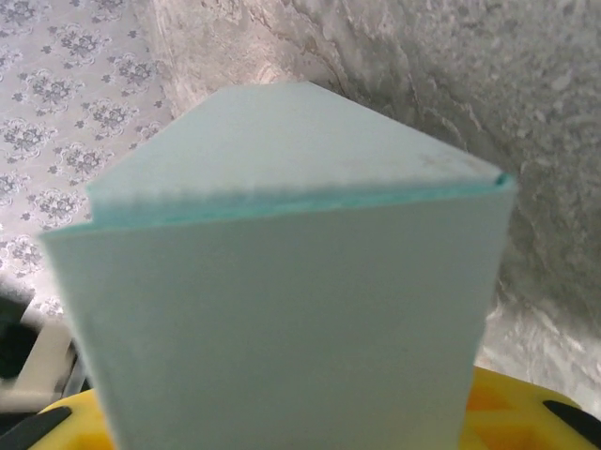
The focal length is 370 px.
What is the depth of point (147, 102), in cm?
62.7
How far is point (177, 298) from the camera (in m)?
0.048
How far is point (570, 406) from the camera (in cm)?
6.1
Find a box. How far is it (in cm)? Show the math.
Location: (281, 309)
Endpoints: (53, 266), (499, 266)
Span in pixels = 499 - 53 = 446 px
Actual span: about 5.8 cm
Distance from the camera = focal length * actual span / span in pixels = 370 * 5.8 / 446 = 4.8 cm
